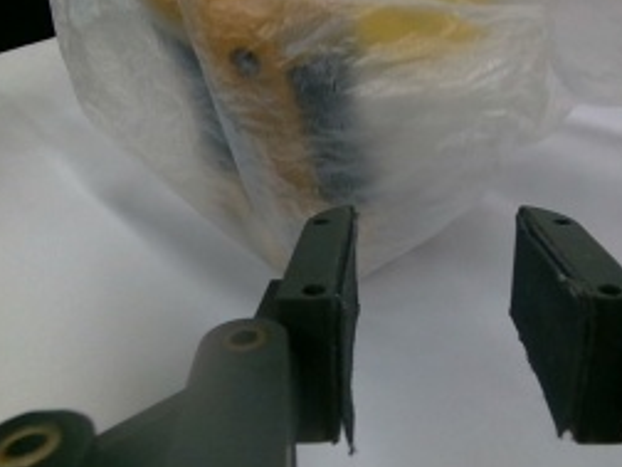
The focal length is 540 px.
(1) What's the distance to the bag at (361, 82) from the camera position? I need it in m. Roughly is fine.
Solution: 0.18 metres
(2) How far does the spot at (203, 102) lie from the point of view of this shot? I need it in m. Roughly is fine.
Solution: 0.24 metres
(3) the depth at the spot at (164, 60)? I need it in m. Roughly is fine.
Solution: 0.24 metres
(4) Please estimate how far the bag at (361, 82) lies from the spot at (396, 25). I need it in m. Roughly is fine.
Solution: 0.02 metres
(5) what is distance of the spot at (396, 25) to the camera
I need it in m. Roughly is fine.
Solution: 0.17 metres
